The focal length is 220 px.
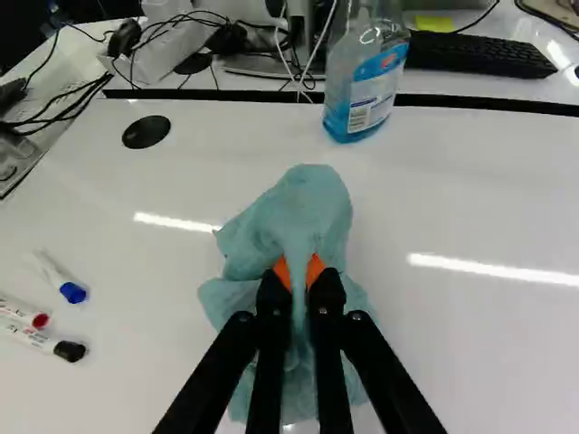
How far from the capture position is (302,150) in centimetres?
34.3

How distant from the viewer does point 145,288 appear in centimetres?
25.6

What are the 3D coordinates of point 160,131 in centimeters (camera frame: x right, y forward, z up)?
(-24.7, 38.8, 17.0)

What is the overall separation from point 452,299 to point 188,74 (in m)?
0.62

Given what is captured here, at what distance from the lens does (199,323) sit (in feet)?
0.77

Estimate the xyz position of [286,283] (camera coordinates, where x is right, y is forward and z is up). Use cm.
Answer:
(-0.7, 12.4, -3.3)

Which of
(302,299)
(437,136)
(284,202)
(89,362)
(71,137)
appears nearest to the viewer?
(302,299)

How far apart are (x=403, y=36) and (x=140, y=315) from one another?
1.441ft

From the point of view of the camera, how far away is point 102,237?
29.3cm

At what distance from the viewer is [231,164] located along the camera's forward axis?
0.34 m

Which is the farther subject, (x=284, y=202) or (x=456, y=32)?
(x=456, y=32)

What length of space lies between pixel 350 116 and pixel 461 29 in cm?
42.0

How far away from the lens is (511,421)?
0.577 ft

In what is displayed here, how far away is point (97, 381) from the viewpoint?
0.21 metres

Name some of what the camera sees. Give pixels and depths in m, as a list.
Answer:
- keyboard (480, 55): 0.376 m
- teal-green towel (302, 212): 0.150 m

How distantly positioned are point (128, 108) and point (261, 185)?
359 millimetres

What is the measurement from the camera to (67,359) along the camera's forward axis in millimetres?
214

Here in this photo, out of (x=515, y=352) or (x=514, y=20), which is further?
(x=514, y=20)
